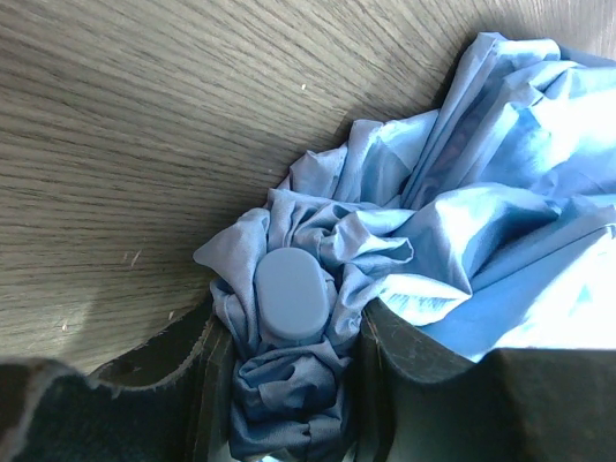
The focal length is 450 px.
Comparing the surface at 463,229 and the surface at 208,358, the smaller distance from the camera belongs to the surface at 208,358.
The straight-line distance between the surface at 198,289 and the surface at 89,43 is 8.3 centimeters.
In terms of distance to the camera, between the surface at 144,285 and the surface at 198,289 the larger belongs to the surface at 198,289.
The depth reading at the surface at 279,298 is 10.5 centimeters.
